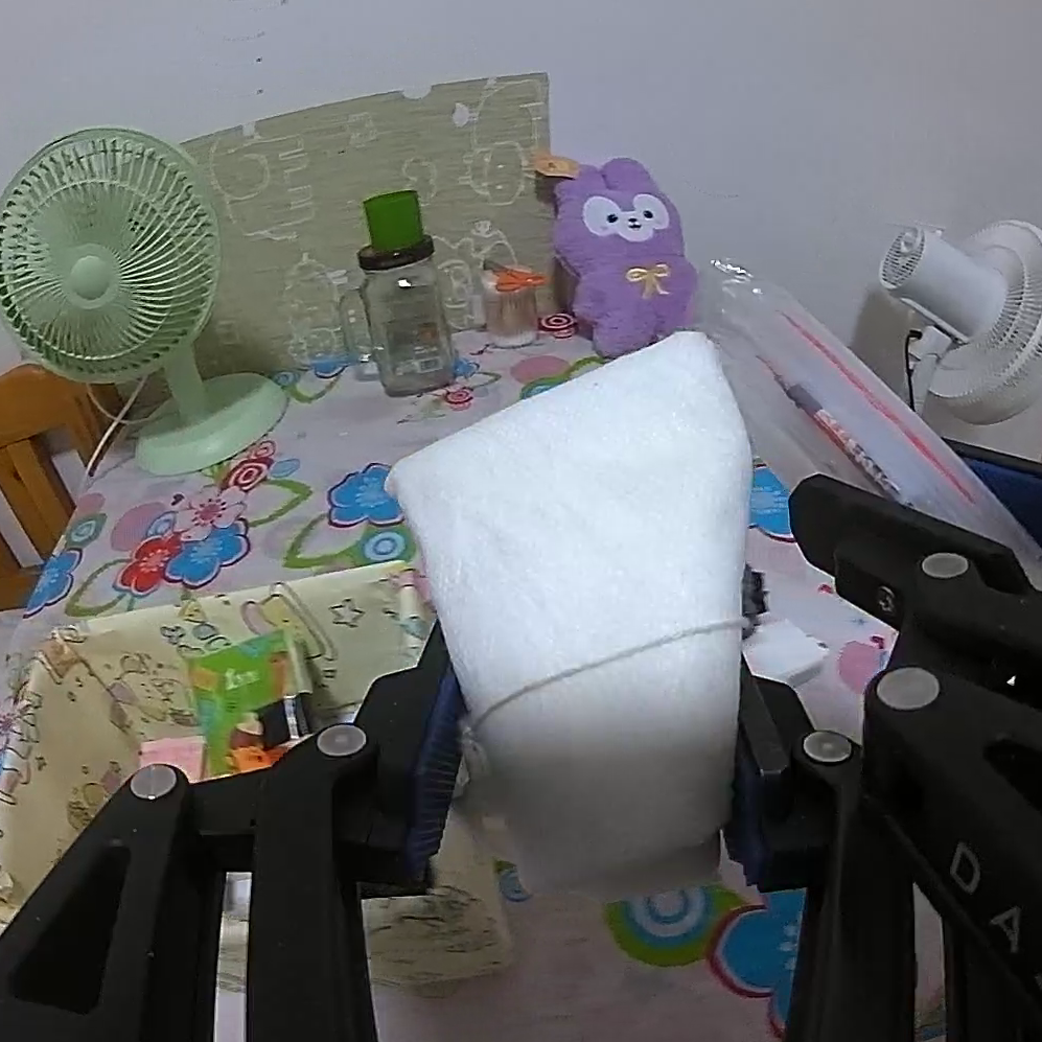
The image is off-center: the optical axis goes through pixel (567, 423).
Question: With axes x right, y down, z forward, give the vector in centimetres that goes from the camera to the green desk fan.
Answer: (-35.1, -16.6, 36.0)

